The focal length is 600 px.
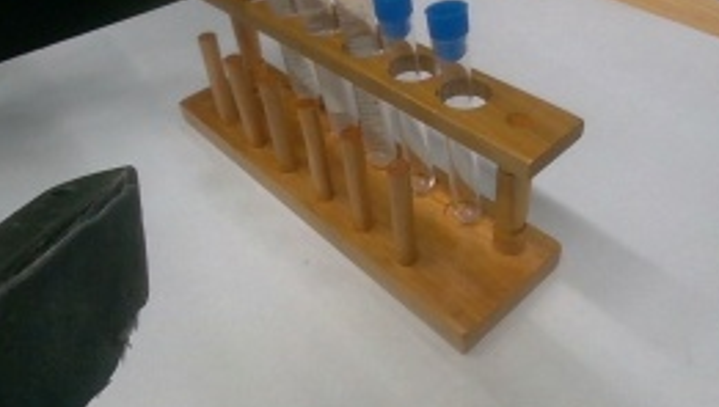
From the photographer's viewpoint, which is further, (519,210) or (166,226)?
(166,226)

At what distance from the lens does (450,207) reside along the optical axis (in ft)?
0.966

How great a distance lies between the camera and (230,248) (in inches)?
12.14

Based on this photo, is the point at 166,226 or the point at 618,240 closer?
the point at 618,240

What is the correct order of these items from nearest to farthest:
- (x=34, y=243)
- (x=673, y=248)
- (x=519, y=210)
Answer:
(x=34, y=243) → (x=519, y=210) → (x=673, y=248)

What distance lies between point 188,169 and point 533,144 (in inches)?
8.51

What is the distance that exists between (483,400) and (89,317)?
19.2 cm

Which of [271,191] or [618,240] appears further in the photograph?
[271,191]

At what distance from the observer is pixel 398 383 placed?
0.248 m

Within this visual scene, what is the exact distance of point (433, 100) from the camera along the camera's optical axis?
0.786ft

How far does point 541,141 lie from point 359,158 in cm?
7.9

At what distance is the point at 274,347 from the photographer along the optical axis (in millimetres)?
265

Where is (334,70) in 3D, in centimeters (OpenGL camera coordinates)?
(-1.1, 6.2, -27.5)

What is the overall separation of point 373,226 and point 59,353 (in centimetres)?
22.2

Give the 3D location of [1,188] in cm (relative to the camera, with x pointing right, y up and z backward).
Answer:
(-21.3, 1.0, -36.0)

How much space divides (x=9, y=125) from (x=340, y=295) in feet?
0.910

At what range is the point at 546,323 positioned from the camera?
0.856ft

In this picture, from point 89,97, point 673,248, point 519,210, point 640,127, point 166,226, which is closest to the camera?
point 519,210

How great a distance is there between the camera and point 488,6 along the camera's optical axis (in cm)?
46.9

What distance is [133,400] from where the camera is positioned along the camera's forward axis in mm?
254

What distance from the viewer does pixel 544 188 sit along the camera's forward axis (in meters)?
0.319

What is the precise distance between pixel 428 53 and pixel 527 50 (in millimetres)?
183

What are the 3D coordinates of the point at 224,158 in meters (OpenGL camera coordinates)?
(-0.080, 0.028, -0.360)
